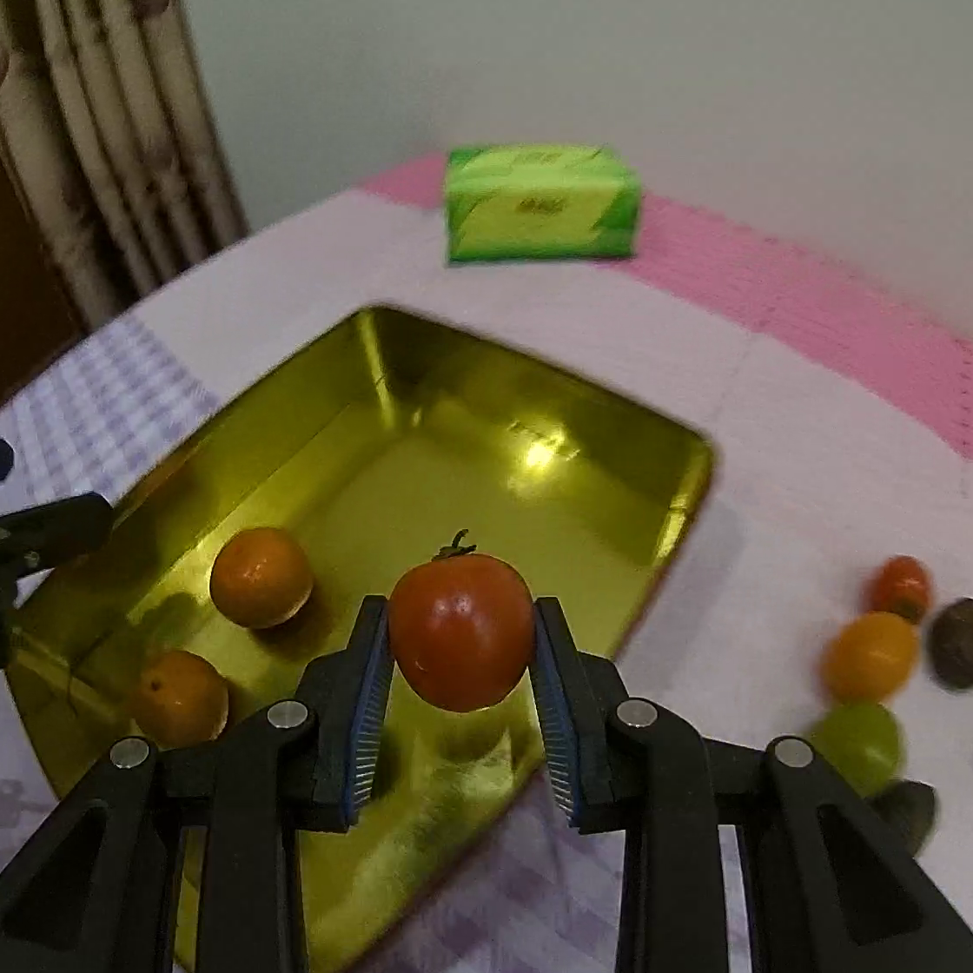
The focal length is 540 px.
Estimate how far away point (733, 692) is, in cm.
15.8
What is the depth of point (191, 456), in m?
0.198
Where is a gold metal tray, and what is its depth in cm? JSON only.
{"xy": [680, 511], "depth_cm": 19.6}
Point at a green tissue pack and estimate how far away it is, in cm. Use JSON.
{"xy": [541, 207], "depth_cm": 30.8}
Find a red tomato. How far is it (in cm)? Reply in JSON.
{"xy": [463, 632], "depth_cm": 9.8}
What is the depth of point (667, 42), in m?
0.293
